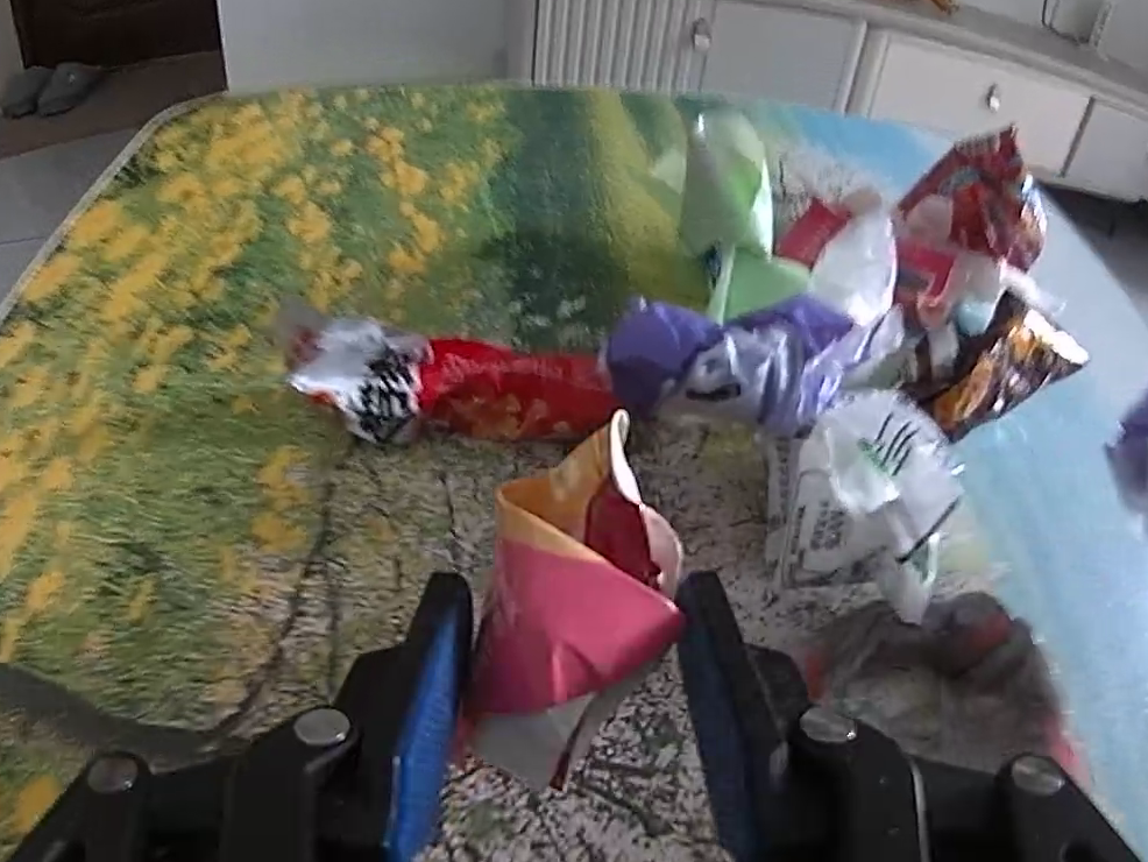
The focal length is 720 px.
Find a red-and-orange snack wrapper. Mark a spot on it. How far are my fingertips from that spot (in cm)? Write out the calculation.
Where the fingertips would meet: at (574, 590), depth ~ 13.1 cm
Red-and-orange snack wrapper: at (582, 609), depth ~ 10.2 cm
Ahead = object depth - fingertip depth = 10.2 - 13.1 = -2.9 cm
Right of the fingertips ~ 0.1 cm
Down from the fingertips ~ -0.4 cm
Distance = sqrt(ahead**2 + right**2 + down**2) = sqrt((-2.9)**2 + 0.1**2 + (-0.4)**2) = 2.9 cm
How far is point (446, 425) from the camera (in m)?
0.215
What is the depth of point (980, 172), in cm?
27.0
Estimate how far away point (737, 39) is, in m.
1.075
